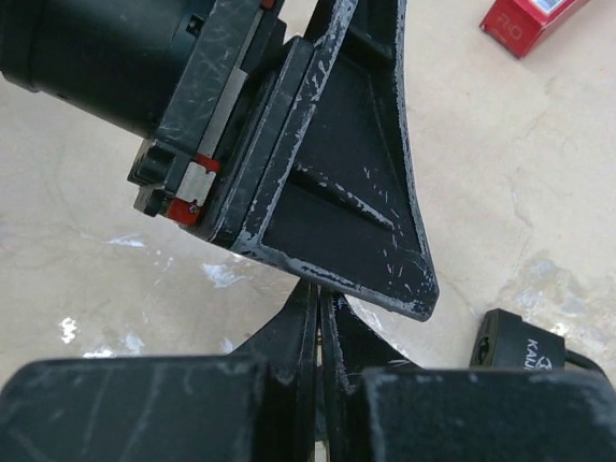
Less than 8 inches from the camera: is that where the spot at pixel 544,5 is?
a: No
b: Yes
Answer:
a: No
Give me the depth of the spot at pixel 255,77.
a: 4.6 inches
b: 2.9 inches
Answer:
a: 4.6 inches
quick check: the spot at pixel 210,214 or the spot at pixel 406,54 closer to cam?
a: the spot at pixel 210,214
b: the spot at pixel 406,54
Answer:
a: the spot at pixel 210,214
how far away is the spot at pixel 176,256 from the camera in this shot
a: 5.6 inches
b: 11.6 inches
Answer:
b: 11.6 inches
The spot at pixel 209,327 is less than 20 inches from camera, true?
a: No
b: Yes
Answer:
b: Yes
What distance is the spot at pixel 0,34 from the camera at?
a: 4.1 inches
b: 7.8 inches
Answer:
a: 4.1 inches
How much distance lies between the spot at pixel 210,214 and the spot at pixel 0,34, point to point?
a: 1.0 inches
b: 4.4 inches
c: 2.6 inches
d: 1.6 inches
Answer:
c: 2.6 inches
